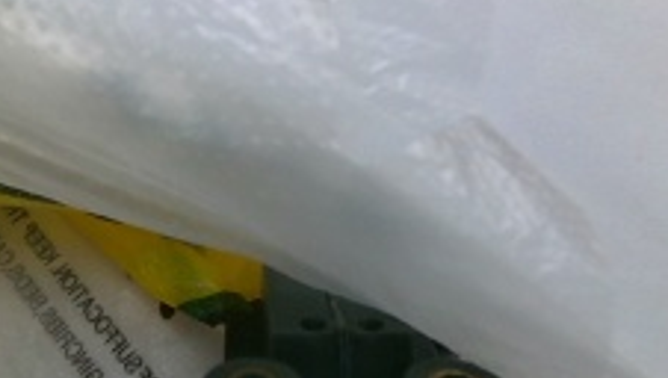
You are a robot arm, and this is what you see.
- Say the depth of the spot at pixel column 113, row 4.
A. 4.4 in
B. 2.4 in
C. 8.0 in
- A
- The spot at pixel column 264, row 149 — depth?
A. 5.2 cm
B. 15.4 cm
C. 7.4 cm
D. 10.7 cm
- D
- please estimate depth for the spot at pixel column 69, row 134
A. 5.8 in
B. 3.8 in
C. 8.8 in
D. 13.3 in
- B
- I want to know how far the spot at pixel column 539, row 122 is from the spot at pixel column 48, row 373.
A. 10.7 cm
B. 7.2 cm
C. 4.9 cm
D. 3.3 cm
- A
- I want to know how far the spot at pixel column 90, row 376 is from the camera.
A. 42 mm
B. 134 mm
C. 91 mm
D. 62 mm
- C
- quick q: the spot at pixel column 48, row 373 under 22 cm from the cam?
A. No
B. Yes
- B
